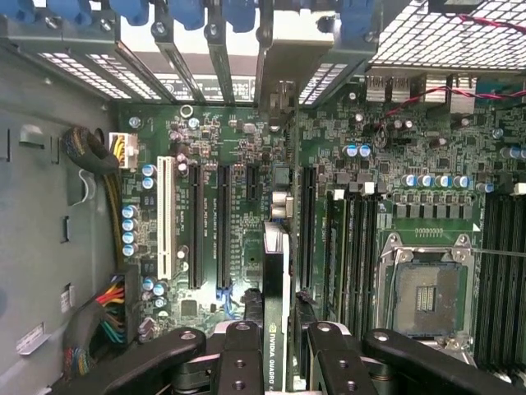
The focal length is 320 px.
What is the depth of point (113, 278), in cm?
21.5
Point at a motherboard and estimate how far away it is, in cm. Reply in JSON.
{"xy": [205, 141], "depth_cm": 23.5}
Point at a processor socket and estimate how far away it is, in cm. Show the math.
Position in the image: (426, 295)
Edge pixels: (377, 284), (472, 286)
Span in pixels = √((472 - 377)² + (286 - 284)²) = 95 px
True span ≈ 7.7 cm
Distance = focal length × true span / span in pixels = 320 × 7.7 / 95 = 25.9 cm
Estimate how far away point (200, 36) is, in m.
0.125
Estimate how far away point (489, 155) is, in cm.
24.5
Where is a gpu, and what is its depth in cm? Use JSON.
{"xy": [275, 272], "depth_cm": 13.1}
